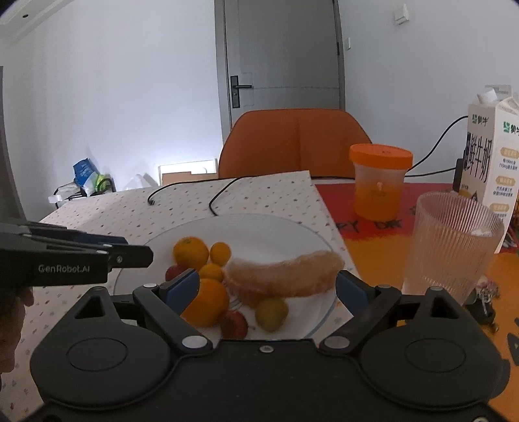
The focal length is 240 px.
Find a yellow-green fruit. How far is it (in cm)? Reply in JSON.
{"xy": [271, 313], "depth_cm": 17.3}
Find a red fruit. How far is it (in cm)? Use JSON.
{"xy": [234, 323], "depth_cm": 16.6}
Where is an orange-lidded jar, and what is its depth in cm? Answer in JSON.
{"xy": [379, 181], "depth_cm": 32.0}
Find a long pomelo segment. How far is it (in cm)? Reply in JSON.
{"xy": [285, 274], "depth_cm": 17.4}
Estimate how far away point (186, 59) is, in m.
1.390
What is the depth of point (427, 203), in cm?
18.3
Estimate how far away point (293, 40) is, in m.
1.348
